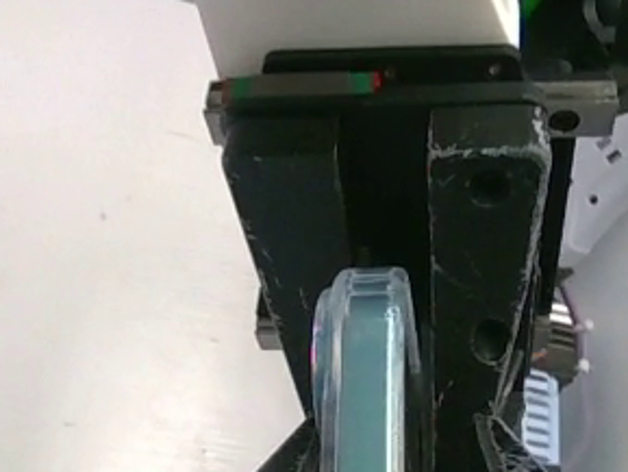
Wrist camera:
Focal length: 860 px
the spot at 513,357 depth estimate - 0.177m
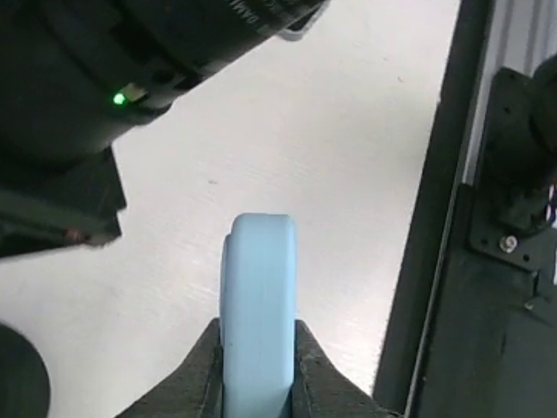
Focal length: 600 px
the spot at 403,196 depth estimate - 0.522m
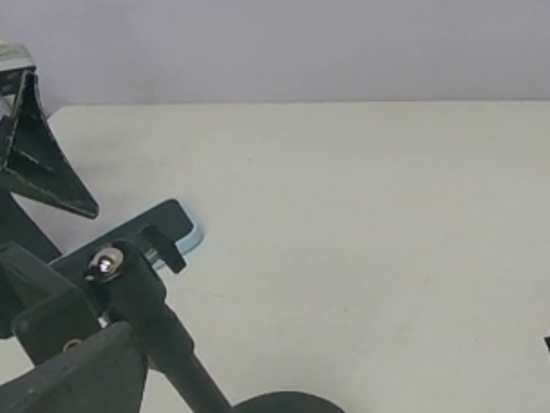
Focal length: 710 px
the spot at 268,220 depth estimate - 0.580m
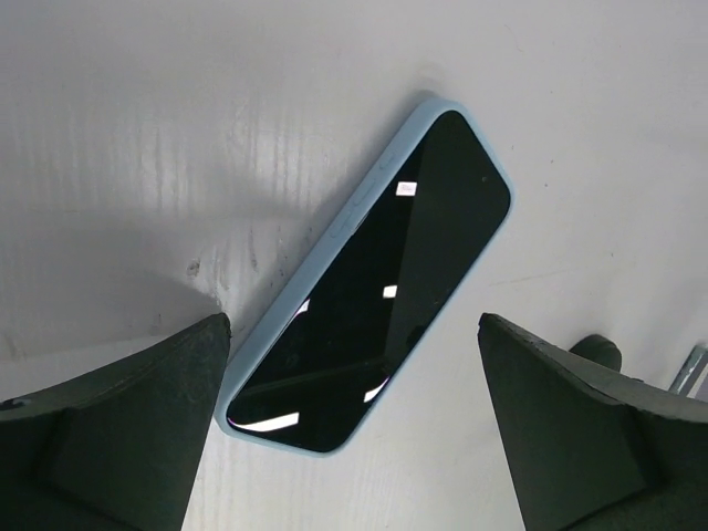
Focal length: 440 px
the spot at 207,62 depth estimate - 0.117m
